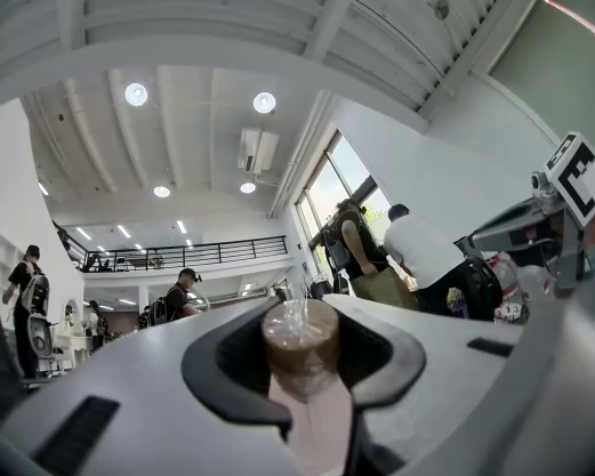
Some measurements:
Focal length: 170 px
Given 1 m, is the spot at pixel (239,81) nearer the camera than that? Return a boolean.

false

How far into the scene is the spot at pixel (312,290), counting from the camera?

~507.1 cm

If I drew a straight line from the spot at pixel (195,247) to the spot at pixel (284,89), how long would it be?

~583.9 cm

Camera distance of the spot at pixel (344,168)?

~414.7 cm

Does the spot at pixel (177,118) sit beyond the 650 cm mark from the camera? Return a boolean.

false

